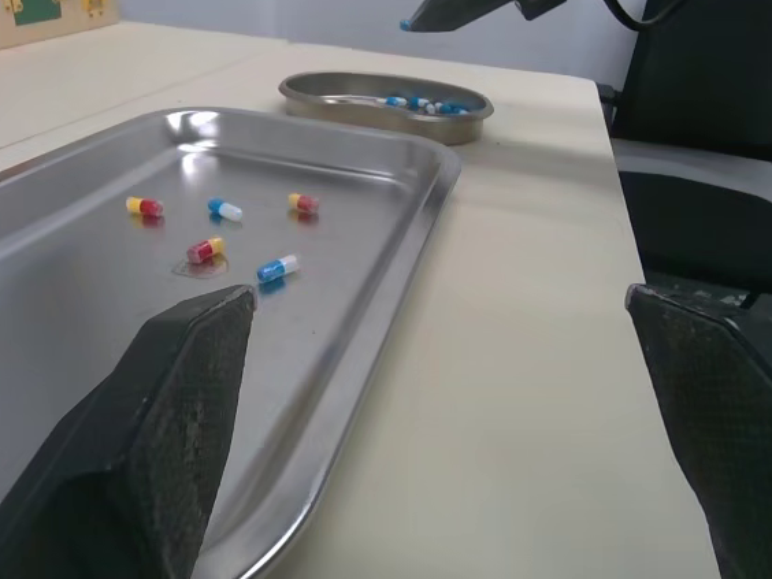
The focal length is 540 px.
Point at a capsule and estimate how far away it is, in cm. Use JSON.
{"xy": [208, 249], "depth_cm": 24.8}
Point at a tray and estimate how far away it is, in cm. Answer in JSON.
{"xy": [355, 86], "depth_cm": 50.2}
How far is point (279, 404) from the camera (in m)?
0.177
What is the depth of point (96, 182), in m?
0.298
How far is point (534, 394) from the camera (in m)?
0.193
